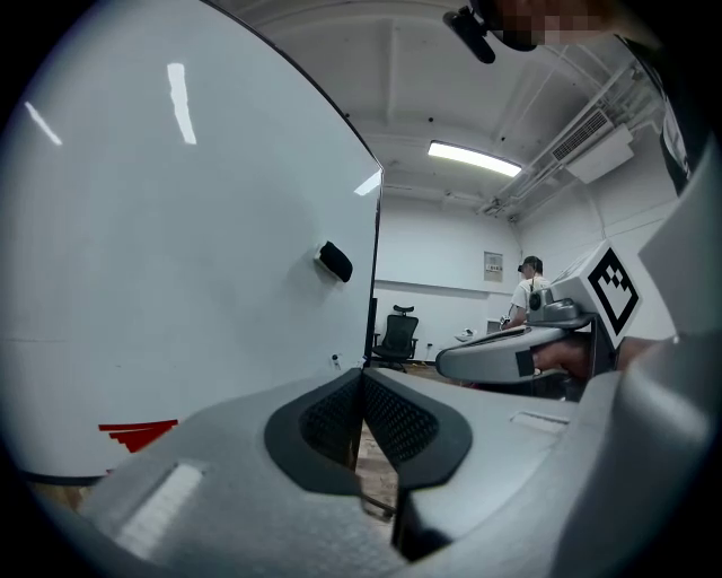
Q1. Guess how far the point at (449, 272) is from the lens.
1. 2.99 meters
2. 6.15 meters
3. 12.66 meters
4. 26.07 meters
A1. 1. 2.99 meters

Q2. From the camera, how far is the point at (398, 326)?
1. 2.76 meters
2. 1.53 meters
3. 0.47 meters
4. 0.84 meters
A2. 1. 2.76 meters

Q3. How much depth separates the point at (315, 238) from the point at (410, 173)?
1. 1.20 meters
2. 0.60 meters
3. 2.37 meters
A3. 3. 2.37 meters

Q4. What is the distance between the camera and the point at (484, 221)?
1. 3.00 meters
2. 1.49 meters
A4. 1. 3.00 meters

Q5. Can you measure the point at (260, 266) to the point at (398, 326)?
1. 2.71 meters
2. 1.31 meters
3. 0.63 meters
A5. 1. 2.71 meters

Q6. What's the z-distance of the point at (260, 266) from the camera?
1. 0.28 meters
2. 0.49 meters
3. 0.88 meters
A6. 1. 0.28 meters

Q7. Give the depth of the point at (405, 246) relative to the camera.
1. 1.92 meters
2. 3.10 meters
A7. 2. 3.10 meters

